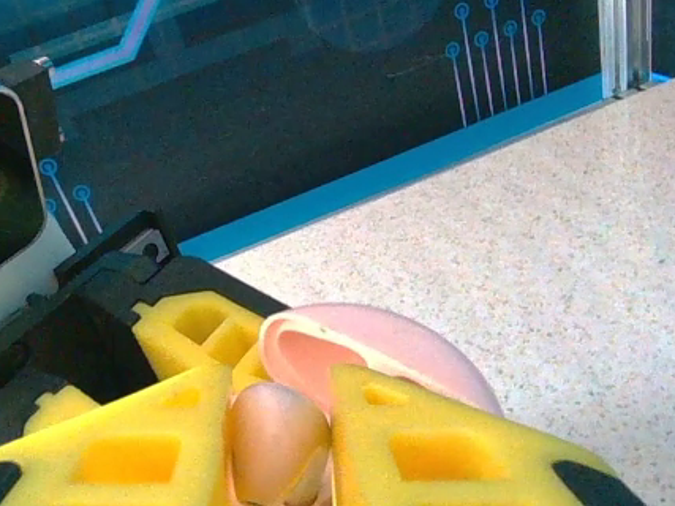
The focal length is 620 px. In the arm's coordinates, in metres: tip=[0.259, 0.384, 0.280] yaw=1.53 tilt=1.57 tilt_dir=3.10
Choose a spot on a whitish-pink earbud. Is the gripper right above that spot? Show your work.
Whitish-pink earbud: pixel (280, 438)
Where the gripper would land: below the image
Error right in the image ≈ 0.000 m
Error up in the image ≈ -0.012 m, after correcting for the viewing angle (in raw pixels, the point is above the landing spot)
Image right, in the arm's axes = (cos(yaw), sin(yaw)) = (cos(1.53), sin(1.53)) = (0.041, 0.999)
Image up, in the arm's axes = (-sin(yaw), cos(yaw)) = (-0.999, 0.041)
Move = error right · image right + error up · image up = 0.000 · (0.041, 0.999) + (-0.012) · (-0.999, 0.041) = (0.012, 0.000) m
Target = tip + move = (0.259, 0.384) + (0.012, 0.000) = (0.271, 0.384) m
Length of the move = √(0.012² + 0.000²) = 0.012 m
Lined up (within 0.02 m)? 0.012 < 0.02, so yes
